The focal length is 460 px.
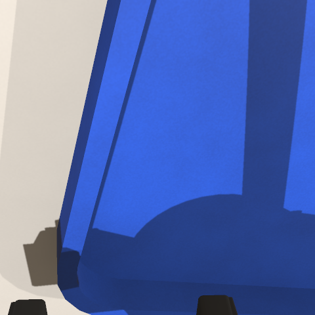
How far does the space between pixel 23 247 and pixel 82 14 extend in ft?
0.316

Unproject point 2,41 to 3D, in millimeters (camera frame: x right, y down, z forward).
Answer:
(-44, -33, 127)

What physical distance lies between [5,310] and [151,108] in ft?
0.390

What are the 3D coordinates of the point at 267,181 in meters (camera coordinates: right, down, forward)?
(0.041, 0.009, 0.176)

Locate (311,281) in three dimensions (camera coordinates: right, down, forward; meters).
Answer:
(0.071, 0.058, 0.222)

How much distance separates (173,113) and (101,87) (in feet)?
0.113

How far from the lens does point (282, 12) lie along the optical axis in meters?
0.135

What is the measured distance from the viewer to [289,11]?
136 mm

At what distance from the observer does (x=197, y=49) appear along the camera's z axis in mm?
137

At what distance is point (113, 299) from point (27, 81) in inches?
3.80

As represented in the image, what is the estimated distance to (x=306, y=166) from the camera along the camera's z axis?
17.5 cm

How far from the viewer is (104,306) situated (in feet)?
0.592

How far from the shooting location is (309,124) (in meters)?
0.163

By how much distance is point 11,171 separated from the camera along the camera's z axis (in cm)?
15.5

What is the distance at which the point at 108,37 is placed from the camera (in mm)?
119

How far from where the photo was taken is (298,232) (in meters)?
0.198

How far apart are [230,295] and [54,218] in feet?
0.287
